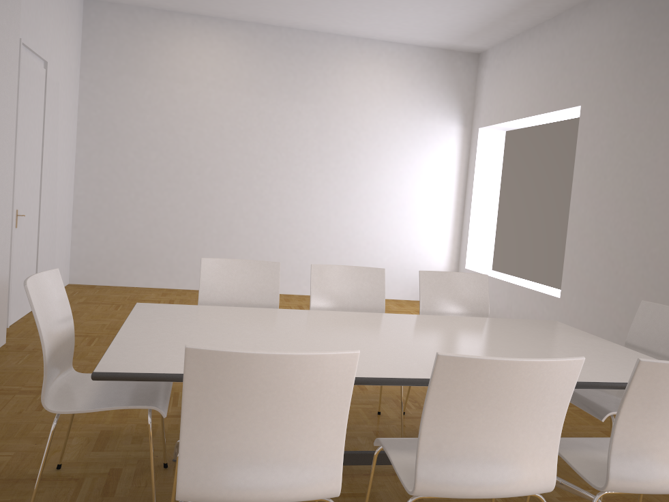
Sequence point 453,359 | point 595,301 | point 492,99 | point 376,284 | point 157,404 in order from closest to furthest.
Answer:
point 453,359, point 157,404, point 376,284, point 595,301, point 492,99

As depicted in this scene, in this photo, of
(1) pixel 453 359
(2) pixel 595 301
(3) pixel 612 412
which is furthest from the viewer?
(2) pixel 595 301

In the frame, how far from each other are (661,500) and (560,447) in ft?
3.70

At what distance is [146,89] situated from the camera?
7.53 metres

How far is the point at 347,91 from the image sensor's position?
805 cm

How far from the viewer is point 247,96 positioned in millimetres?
7794

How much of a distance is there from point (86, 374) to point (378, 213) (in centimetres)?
594

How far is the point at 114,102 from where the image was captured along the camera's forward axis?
7471 mm

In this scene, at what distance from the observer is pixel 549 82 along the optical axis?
656 centimetres

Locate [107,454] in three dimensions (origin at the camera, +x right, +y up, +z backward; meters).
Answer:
(-1.11, -1.00, -2.98)

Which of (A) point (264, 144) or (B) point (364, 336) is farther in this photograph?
(A) point (264, 144)

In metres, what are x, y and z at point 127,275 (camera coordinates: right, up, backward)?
(-2.65, -0.31, -7.72)

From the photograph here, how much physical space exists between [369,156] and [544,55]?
8.39 ft

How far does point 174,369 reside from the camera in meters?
2.05

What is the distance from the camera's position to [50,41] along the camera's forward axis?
5995mm

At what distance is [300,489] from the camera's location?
1.74 meters

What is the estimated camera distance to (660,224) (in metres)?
4.84

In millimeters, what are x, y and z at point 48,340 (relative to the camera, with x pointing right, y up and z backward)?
(-1118, -348, -2372)

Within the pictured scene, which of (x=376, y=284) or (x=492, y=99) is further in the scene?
(x=492, y=99)

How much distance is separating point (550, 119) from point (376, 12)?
2.36 meters

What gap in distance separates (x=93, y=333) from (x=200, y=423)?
4008 millimetres

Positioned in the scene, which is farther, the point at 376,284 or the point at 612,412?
the point at 376,284

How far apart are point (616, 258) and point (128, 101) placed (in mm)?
5833
